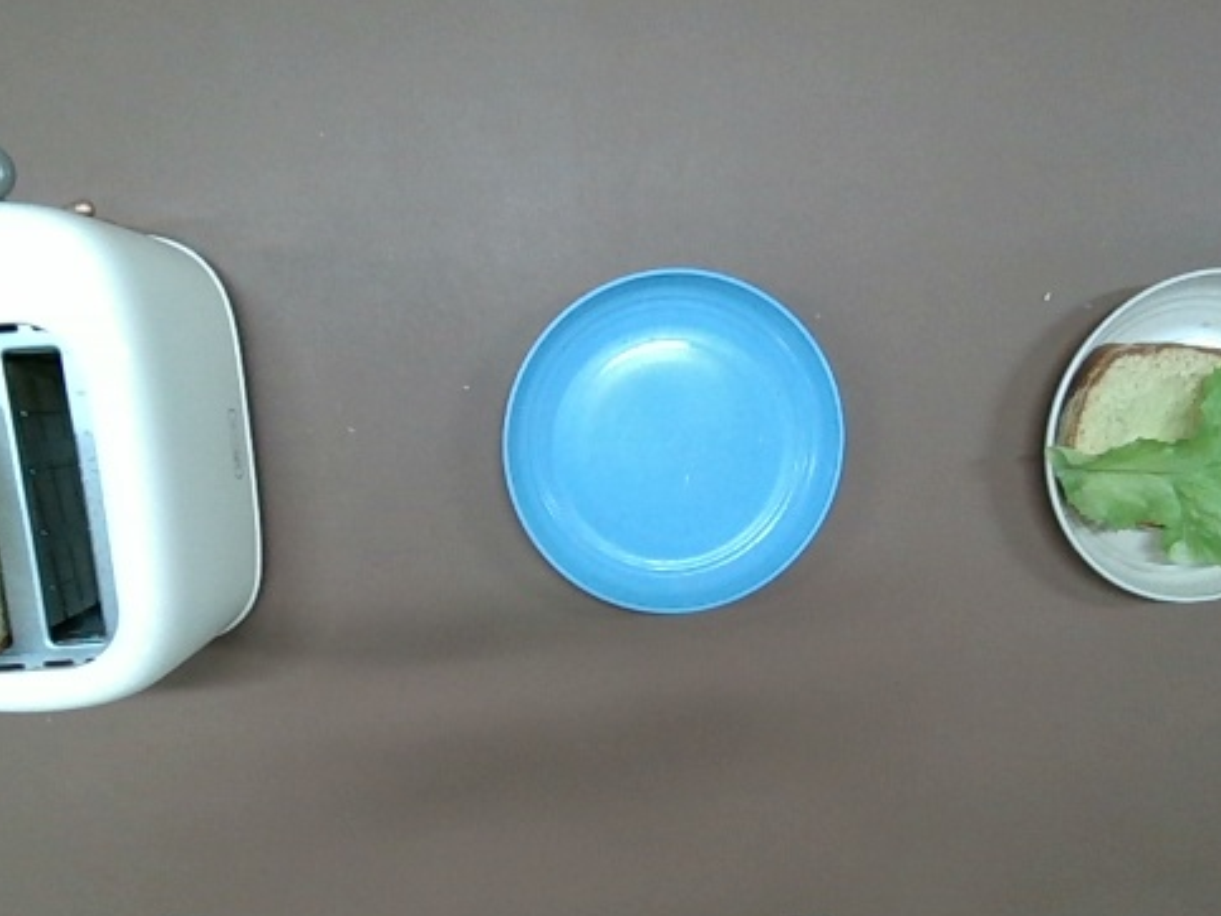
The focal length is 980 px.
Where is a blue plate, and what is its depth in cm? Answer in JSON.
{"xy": [672, 440], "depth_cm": 58.4}
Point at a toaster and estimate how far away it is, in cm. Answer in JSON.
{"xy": [84, 331], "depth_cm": 41.0}
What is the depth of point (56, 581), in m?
0.452
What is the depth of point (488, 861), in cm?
63.8
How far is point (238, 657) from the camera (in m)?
0.605
